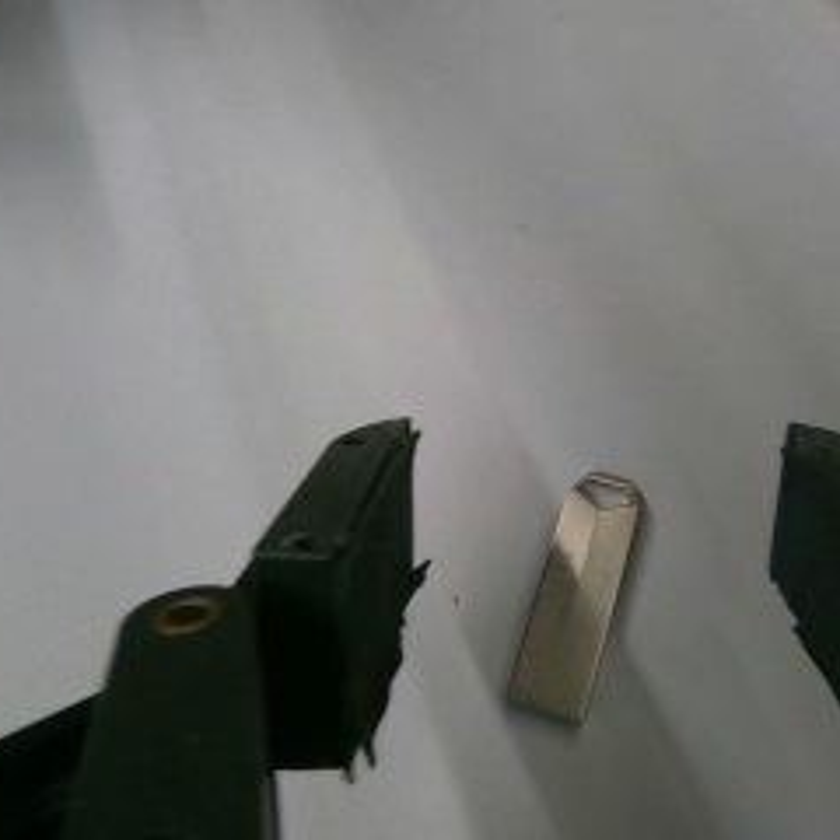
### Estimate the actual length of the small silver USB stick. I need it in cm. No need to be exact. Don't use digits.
four centimetres

